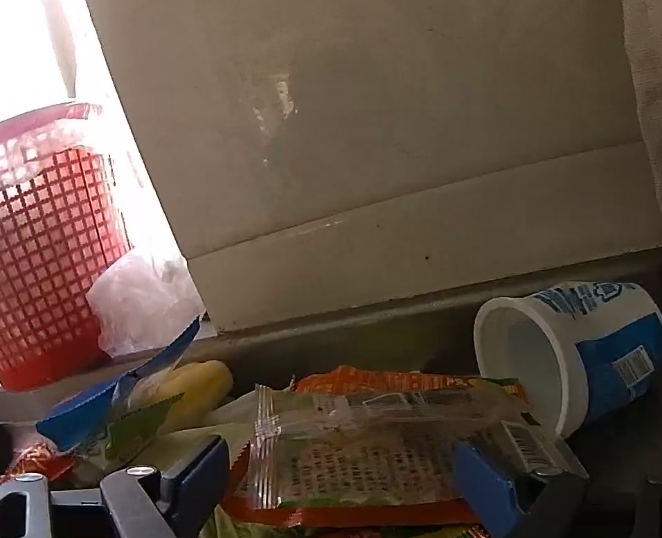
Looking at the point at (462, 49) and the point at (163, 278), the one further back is the point at (163, 278).
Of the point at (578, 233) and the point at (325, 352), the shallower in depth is the point at (578, 233).
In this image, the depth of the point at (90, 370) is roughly 39.2 centimetres.
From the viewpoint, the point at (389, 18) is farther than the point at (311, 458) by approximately 8.3 centimetres.
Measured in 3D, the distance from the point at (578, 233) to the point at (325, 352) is 16.5 centimetres.
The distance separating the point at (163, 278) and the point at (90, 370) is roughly 11.1 centimetres.
